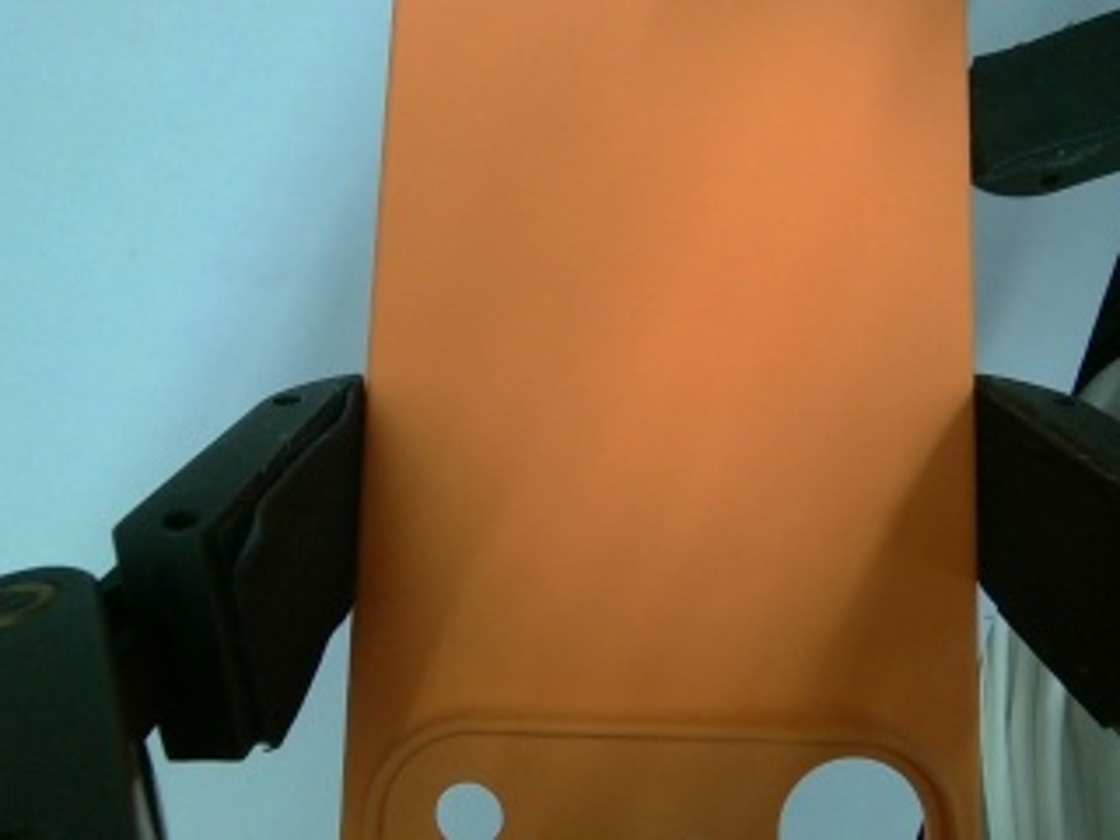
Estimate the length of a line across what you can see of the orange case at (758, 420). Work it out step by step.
Physical span ≈ 6.7 cm
Opposite edges: (372, 420), (967, 420)
Span in pixels = 967 - 372 = 595 px
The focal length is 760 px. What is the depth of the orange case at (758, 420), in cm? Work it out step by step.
Depth = focal length × physical span / span in pixels = 760 × 6.7 / 595 = 8.6 cm
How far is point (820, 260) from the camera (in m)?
0.088
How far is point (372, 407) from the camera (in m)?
0.086
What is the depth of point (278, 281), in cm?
21.1
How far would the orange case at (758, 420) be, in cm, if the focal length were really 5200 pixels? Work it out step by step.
Depth = focal length × physical span / span in pixels = 5200 × 6.7 / 595 = 58.6 cm
